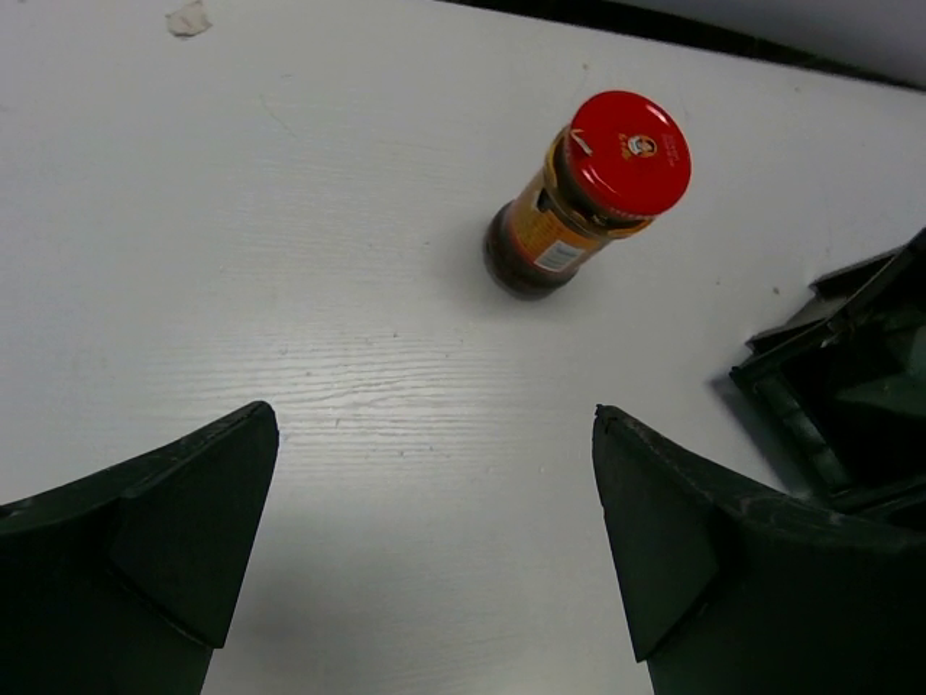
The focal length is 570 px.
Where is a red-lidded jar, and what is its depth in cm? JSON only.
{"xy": [615, 170], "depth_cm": 26.3}
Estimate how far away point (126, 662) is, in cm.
8.3
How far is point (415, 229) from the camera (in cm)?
37.7
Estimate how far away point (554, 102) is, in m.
0.43
